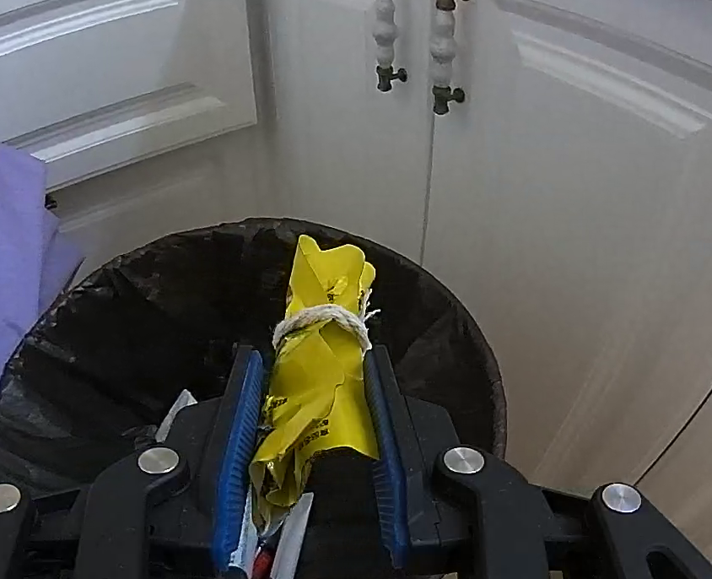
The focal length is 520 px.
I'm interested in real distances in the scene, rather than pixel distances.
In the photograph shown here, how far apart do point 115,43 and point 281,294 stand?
0.445 metres

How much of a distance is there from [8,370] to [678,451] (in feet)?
1.575

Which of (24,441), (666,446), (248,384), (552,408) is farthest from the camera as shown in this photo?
(552,408)

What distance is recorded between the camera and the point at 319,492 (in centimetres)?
31.1

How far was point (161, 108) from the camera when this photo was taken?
0.651 m

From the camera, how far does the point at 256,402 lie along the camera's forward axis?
104 mm

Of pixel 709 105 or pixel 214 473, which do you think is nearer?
pixel 214 473

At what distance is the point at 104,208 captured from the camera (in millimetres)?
739

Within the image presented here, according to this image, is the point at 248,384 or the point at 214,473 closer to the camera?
the point at 214,473

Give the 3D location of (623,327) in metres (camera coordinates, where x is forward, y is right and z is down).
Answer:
(0.370, 0.209, 0.034)

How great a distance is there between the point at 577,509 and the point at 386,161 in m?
0.517

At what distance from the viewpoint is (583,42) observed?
299mm

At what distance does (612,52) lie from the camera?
0.283 meters

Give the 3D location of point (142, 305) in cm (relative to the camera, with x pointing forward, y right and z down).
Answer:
(33.2, -14.4, 1.3)

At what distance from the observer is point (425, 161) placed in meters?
0.504

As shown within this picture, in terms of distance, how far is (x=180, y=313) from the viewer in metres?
0.349

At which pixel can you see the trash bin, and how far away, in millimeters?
(110, 313), 317 millimeters

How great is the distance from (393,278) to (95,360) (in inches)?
7.84
